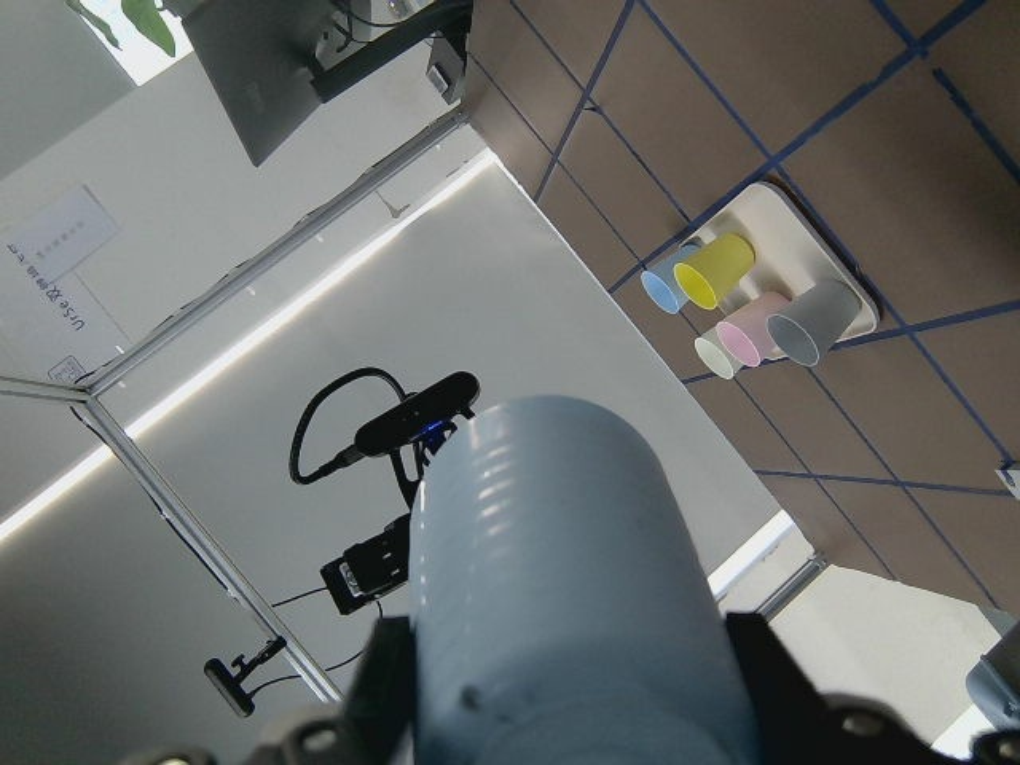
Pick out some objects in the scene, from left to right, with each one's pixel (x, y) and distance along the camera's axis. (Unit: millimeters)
1. black monitor: [270, 64]; 1169 mm
2. white plastic cup: [563, 609]; 118 mm
3. white plastic cup: [708, 346]; 1067 mm
4. yellow plastic cup: [714, 270]; 948 mm
5. pink plastic cup: [745, 333]; 955 mm
6. beige tray: [791, 257]; 902 mm
7. white plastic cup: [810, 325]; 830 mm

